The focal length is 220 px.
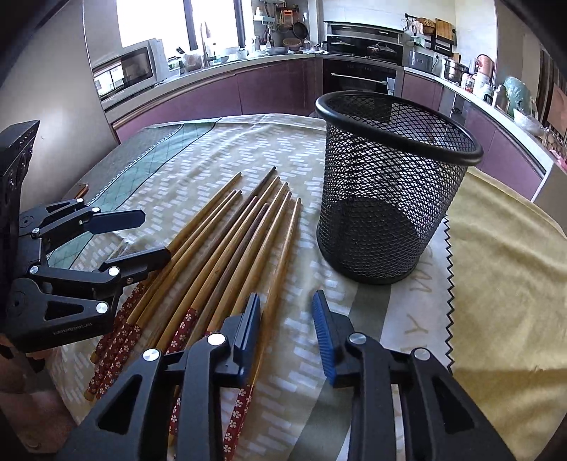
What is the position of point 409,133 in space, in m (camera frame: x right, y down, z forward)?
(0.081, -0.072, 0.111)

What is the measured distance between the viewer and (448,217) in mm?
162

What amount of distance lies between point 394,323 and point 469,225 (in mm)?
140

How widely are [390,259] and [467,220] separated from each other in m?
0.133

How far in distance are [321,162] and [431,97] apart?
223.5 cm

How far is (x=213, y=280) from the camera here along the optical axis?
0.135 m

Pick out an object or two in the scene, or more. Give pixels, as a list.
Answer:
- black mesh cup (389,188)
- yellow cloth (496,269)

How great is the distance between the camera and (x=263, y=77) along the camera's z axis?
1.091 metres

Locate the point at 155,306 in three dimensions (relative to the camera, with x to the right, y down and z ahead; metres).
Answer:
(-0.089, 0.042, 0.126)

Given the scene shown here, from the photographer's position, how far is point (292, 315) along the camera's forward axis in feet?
0.401

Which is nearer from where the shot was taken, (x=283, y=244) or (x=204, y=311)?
(x=204, y=311)

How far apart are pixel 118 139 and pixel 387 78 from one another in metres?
2.191

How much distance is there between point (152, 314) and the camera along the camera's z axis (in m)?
0.123

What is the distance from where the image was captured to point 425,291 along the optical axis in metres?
0.123

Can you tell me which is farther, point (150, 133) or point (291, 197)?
point (150, 133)

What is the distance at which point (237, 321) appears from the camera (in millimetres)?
96

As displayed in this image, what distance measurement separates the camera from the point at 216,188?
20.5 centimetres
